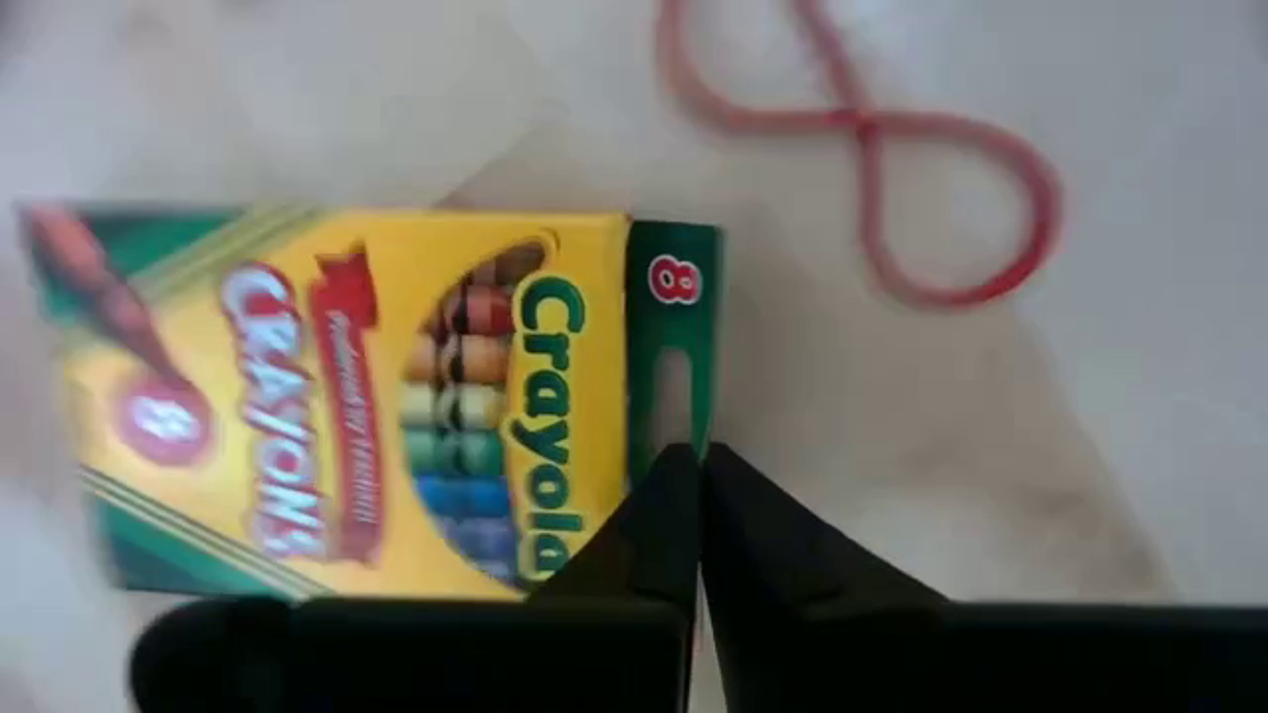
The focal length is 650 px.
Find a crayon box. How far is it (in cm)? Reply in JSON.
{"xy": [359, 393], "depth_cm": 10.4}
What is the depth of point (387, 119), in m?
0.105
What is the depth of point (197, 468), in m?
0.113
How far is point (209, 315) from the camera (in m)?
0.105
